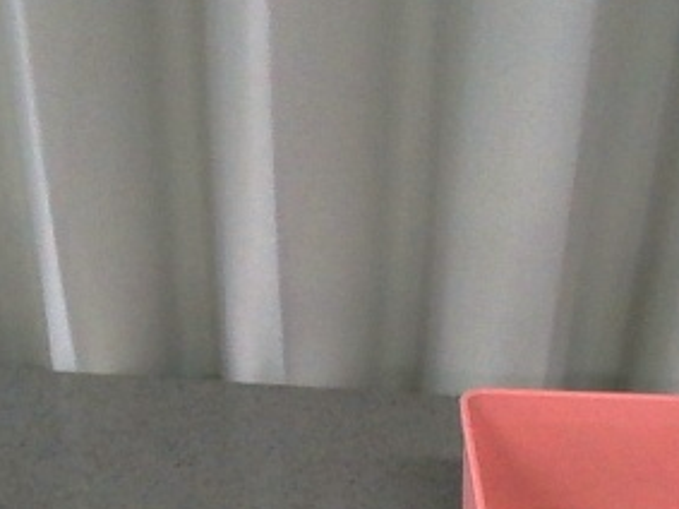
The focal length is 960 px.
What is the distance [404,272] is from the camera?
70.8cm

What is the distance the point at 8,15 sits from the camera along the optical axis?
24.38 inches

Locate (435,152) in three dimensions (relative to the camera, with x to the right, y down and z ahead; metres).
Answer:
(0.065, -0.068, 0.668)

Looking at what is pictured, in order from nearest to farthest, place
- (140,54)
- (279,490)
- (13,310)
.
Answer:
(279,490) → (140,54) → (13,310)

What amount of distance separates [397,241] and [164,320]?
191 millimetres

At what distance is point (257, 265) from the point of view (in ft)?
2.222

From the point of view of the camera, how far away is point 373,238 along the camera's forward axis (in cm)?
68.8

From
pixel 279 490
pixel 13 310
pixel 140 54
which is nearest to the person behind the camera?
pixel 279 490

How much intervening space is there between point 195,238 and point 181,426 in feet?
0.464

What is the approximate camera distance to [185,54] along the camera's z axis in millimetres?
656

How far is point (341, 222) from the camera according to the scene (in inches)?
26.44

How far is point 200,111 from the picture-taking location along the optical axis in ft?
2.191

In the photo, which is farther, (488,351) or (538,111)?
(488,351)

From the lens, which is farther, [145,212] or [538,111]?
[145,212]

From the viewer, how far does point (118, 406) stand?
0.674 m

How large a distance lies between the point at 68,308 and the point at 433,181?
0.280 meters

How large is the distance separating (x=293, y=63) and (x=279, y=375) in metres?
0.232

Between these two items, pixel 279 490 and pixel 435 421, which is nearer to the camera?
pixel 279 490

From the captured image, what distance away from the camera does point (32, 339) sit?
0.755 metres

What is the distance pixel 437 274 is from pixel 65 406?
0.932ft

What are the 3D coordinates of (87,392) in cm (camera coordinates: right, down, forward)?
(-18.6, 10.2, 69.0)

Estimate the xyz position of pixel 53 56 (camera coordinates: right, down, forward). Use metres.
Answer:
(-0.183, -0.126, 0.621)

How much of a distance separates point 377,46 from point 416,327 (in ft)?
0.705
